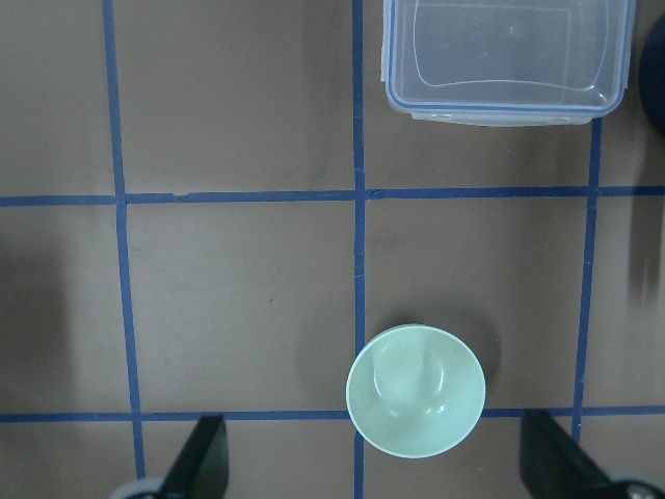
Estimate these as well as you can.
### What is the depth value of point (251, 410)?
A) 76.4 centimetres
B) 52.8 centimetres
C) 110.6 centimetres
B

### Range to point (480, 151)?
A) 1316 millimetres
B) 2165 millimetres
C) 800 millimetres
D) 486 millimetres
D

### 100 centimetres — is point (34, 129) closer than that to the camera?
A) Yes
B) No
A

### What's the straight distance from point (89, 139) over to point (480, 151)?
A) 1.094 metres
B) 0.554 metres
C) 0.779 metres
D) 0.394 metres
D

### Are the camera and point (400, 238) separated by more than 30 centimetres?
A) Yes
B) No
A

